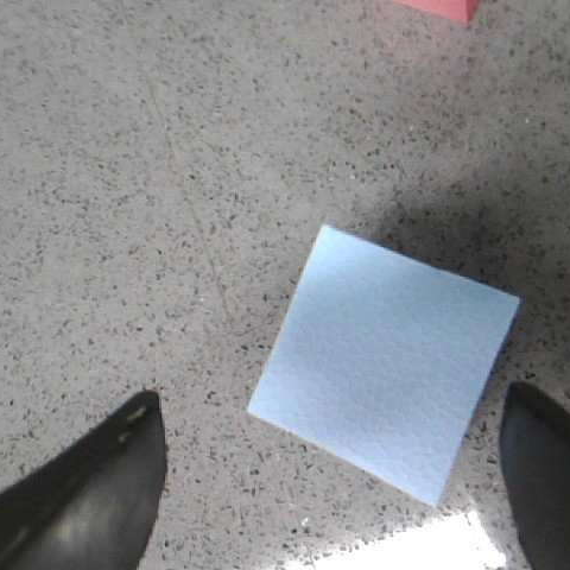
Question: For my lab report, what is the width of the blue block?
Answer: 0.058 metres

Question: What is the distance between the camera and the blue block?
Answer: 0.163 metres

